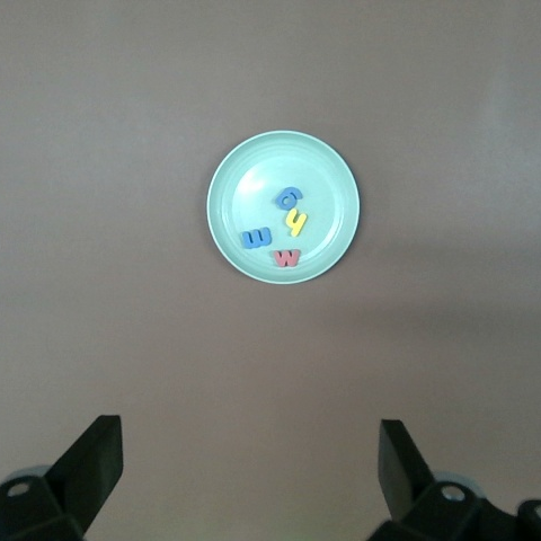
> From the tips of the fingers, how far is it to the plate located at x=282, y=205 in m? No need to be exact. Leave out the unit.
0.45
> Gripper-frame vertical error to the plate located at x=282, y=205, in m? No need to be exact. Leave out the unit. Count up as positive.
0.12
